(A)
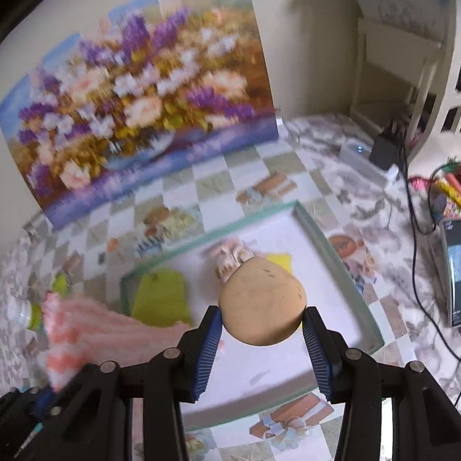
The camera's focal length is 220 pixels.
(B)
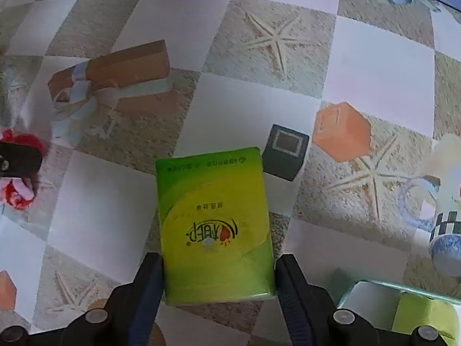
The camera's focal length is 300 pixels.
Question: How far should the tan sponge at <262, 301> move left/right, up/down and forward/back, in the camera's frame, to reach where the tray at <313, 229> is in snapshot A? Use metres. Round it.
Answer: 0.08 right, then 0.06 up, then 0.20 forward

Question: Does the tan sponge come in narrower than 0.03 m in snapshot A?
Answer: nope

